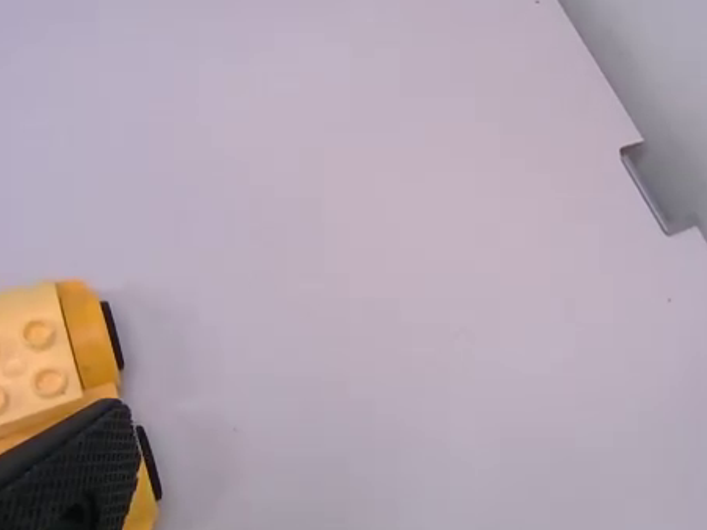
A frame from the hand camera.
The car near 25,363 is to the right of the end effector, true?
no
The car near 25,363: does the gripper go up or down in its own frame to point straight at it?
down
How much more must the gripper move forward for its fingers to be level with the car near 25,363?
approximately 3.1 inches
